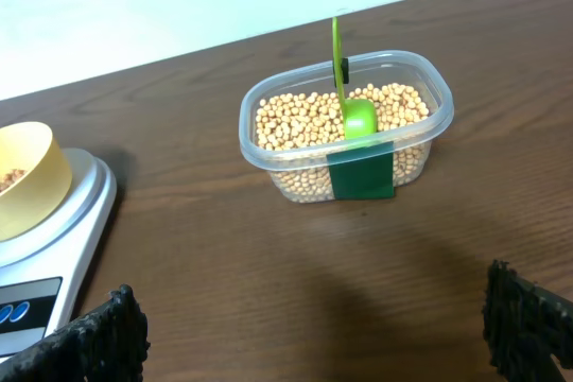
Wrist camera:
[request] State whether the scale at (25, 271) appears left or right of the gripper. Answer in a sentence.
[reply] Relative to the gripper, the scale at (25, 271) is on the left.
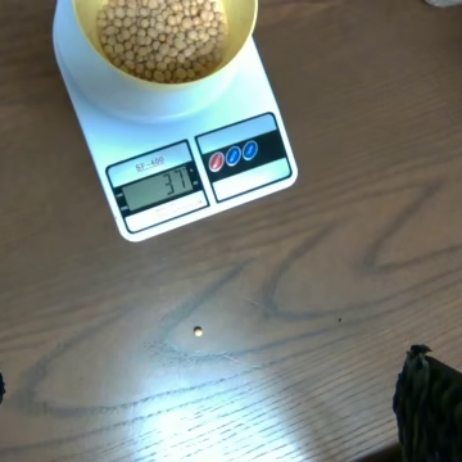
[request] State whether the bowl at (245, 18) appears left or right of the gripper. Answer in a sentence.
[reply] Relative to the gripper, the bowl at (245, 18) is on the right.
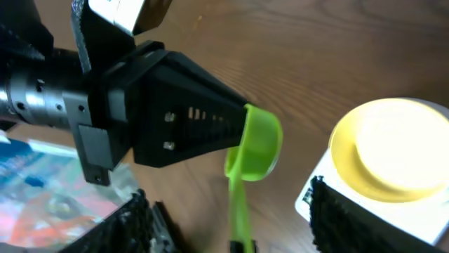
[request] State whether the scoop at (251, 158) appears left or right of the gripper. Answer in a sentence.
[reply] Relative to the gripper, the scoop at (251, 158) is on the right.
